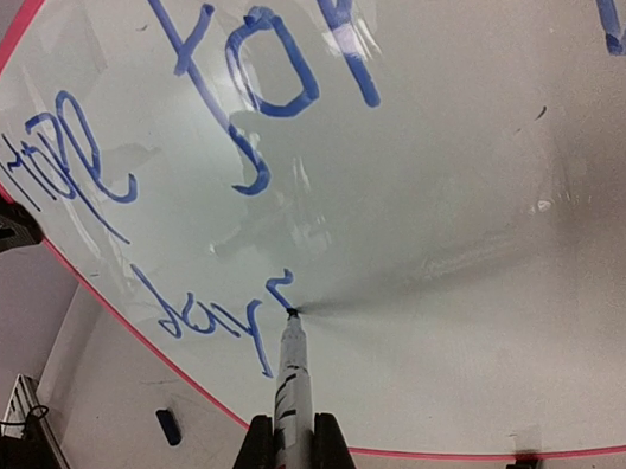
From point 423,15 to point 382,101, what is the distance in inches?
0.84

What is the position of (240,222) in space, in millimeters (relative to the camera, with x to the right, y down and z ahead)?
(-23, -4, 125)

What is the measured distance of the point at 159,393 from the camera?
1.315ft

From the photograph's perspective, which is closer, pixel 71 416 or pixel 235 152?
pixel 235 152

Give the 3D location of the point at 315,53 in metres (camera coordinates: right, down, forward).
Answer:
(0.001, -0.038, 0.081)

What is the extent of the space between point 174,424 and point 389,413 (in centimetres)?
27.0

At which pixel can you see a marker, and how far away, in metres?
[292,386], 0.105 metres

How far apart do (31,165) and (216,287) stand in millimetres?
95

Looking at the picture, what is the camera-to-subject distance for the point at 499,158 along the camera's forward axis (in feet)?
0.280

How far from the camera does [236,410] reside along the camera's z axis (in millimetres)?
256

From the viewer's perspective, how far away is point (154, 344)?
0.223 metres

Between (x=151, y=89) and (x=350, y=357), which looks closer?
(x=151, y=89)

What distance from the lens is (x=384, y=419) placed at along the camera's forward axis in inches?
7.78

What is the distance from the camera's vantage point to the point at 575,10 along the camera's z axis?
0.190ft

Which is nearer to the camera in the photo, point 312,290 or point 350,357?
point 312,290

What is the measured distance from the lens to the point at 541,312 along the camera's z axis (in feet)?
0.373

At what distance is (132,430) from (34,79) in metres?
0.420

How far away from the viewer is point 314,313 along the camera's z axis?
14.7 cm
